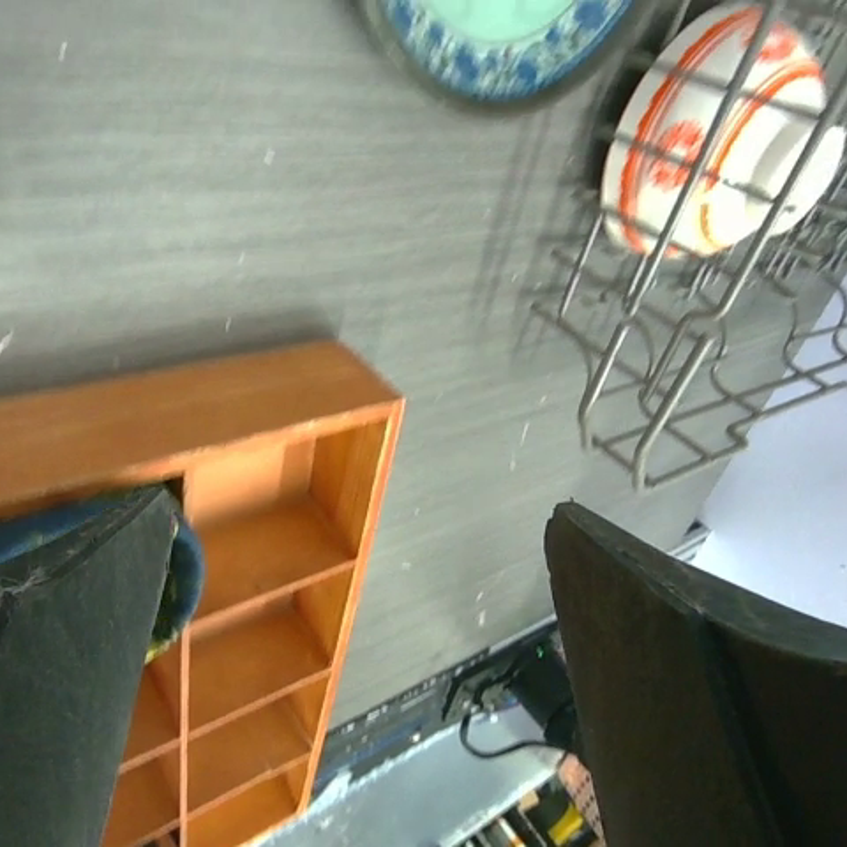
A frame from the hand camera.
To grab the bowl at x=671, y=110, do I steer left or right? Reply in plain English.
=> Going by the photo, right.
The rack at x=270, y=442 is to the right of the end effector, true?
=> No
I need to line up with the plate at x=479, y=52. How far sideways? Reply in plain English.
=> From here, 4.1 centimeters right.
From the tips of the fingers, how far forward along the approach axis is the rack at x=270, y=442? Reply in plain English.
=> I'd say 6.5 centimeters.
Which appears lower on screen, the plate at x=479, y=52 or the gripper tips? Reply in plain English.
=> The gripper tips are lower in the picture.
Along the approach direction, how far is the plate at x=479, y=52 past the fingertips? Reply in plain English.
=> The plate at x=479, y=52 is 17.7 centimeters ahead.
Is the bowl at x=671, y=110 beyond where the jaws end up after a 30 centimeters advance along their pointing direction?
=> No
